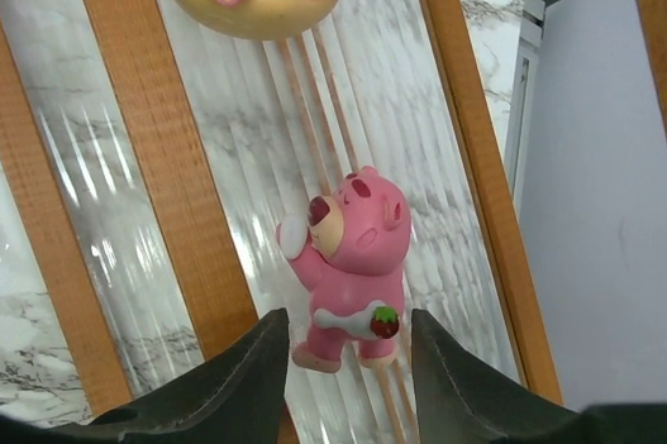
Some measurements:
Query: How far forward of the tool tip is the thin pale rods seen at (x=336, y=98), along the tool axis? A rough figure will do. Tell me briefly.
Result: 23 centimetres ahead.
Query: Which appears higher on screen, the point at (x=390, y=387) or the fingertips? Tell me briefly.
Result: In the photo, the fingertips appear higher than the point at (x=390, y=387).
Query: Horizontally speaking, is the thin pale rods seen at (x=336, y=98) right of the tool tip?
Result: No.
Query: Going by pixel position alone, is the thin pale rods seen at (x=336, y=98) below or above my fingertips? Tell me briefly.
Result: The thin pale rods seen at (x=336, y=98) appears above the fingertips in the image.
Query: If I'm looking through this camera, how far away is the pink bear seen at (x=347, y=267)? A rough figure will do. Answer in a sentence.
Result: The depth is 15 centimetres.
